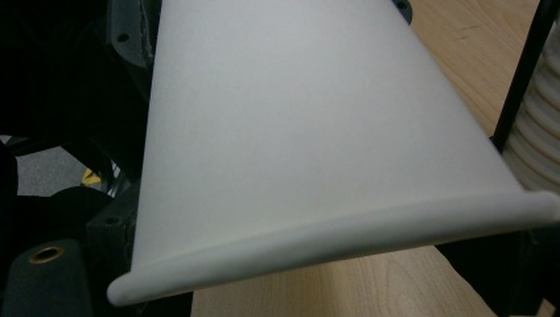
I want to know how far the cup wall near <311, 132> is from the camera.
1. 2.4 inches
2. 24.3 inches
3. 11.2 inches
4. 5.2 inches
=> 1
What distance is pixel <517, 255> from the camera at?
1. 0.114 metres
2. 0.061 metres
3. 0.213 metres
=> 2
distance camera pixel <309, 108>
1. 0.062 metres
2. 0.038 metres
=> 1
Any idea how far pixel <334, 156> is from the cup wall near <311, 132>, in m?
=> 0.007 metres
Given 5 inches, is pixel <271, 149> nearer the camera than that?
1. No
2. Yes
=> 2
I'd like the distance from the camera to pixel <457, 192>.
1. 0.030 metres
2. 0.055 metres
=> 2
